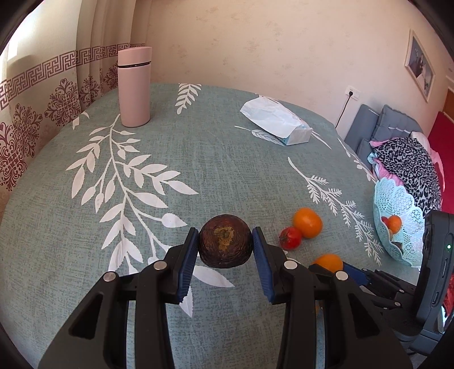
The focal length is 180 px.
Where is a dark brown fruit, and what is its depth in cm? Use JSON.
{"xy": [226, 237], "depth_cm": 11.3}
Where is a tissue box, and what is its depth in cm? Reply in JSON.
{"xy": [265, 111], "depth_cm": 33.4}
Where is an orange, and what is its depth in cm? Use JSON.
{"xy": [306, 220], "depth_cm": 19.7}
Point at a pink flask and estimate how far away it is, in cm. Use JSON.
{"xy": [134, 60], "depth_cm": 20.8}
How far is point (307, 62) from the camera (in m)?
0.846
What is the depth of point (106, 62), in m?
0.412
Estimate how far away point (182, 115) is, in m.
0.356
